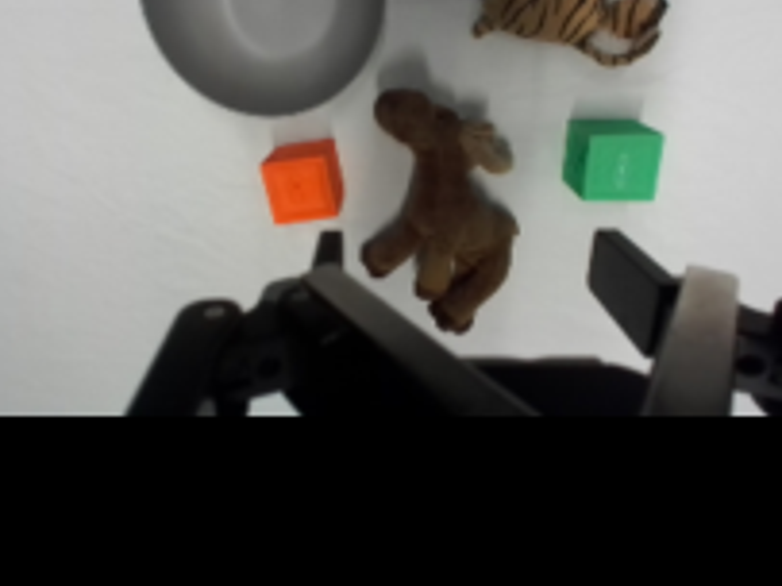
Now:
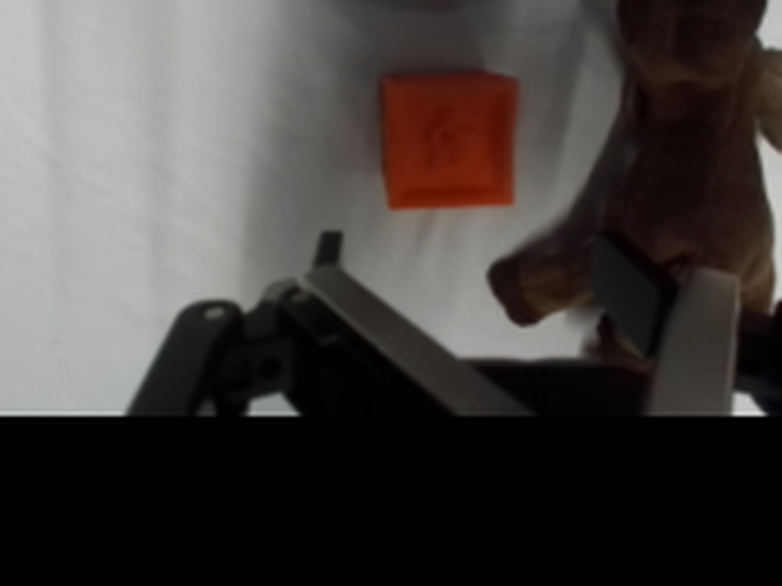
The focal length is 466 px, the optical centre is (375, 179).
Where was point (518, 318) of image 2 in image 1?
[373, 274]
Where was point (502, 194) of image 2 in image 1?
[331, 211]
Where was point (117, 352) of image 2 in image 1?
[162, 311]
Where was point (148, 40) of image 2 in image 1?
[152, 144]
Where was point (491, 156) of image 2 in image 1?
[321, 193]
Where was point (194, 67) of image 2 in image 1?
[177, 154]
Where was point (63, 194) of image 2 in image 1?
[121, 227]
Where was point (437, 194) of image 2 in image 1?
[297, 215]
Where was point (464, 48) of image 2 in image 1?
[319, 127]
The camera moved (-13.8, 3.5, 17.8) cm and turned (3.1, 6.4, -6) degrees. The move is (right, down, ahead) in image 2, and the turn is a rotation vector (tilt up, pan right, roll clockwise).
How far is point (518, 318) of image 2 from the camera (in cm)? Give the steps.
In image 1: (373, 274)
Lens distortion: small
Corrected for the turn = (373, 274) rotated by (-3.1, -6.4, 6) degrees = (309, 298)
Disparity in x = 309 - 518 = -209 px
Pixels from centre = 309 - 375 = -66 px
Depth = (focal length * move right - pixels from centre * move ahead) / disparity = (466 * (-13.8) - (-66) * 17.8) / (-209) = (-6430.8 - (-1174.8)) / (-209) = -5256 / (-209) = 25.1 cm
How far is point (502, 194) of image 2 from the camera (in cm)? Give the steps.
In image 1: (331, 211)
Lens distortion: small
Corrected for the turn = (331, 211) rotated by (-3.1, -6.4, 6) degrees = (273, 230)
Disparity in x = 273 - 502 = -229 px
Pixels from centre = 273 - 375 = -102 px
Depth = (focal length * move right - pixels from centre * move ahead) / disparity = (466 * (-13.8) - (-102) * 17.8) / (-229) = (-6430.8 - (-1815.6)) / (-229) = -4615.2 / (-229) = 20.2 cm
